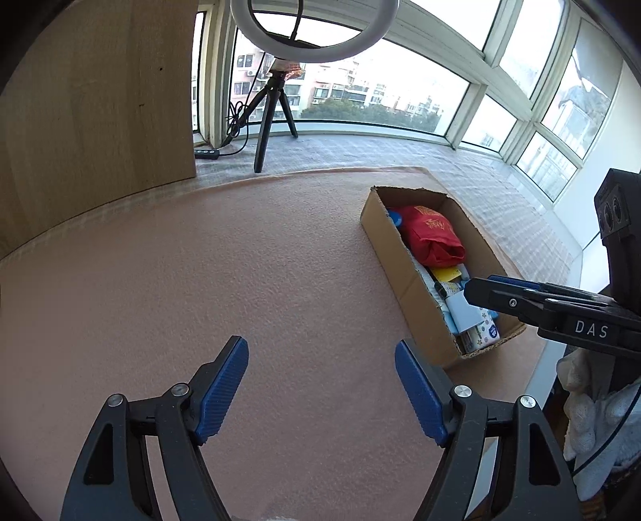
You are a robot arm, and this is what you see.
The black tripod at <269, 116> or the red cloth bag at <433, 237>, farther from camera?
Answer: black tripod
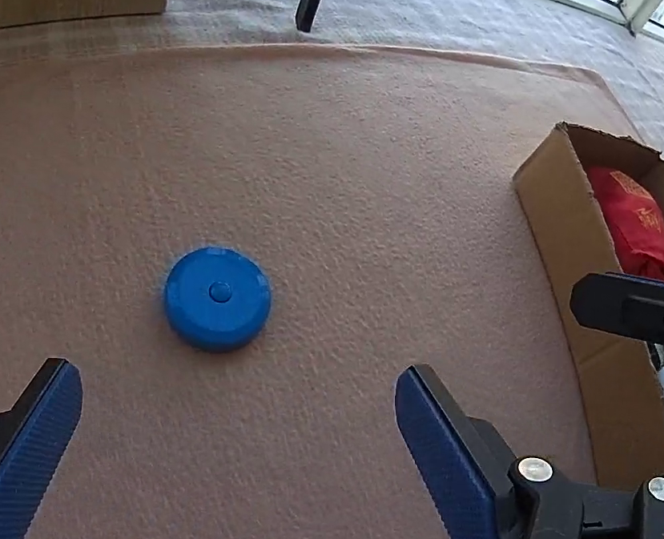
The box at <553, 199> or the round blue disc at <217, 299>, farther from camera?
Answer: box
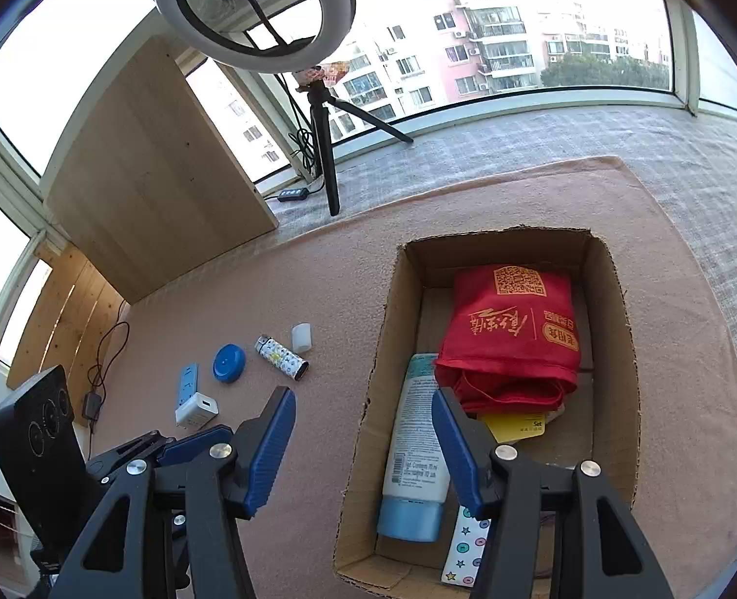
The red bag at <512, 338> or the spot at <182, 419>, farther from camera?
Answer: spot at <182, 419>
